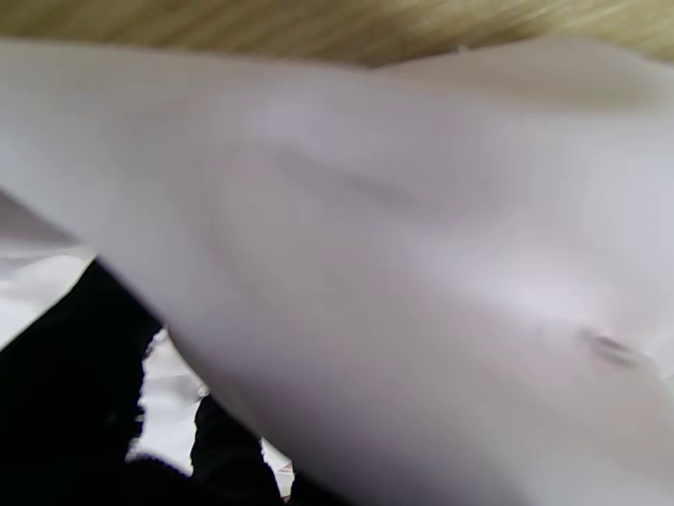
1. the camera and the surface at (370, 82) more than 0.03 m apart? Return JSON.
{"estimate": true}
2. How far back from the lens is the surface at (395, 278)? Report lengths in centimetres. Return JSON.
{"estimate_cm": 8.1}
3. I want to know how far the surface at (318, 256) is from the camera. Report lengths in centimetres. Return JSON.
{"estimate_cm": 7.8}
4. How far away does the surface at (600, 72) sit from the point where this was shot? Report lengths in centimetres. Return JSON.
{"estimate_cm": 7.5}
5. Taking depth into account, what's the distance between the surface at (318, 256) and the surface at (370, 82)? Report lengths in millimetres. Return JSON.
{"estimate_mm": 34}
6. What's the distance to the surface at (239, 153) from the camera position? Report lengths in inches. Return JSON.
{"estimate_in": 2.8}
